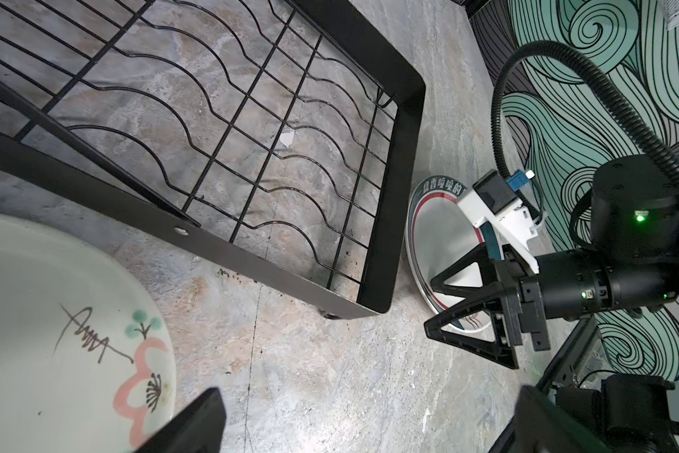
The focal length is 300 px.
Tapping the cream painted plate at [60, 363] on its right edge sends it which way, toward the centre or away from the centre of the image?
Away from the centre.
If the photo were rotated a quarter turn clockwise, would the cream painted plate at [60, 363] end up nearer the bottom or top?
Top.
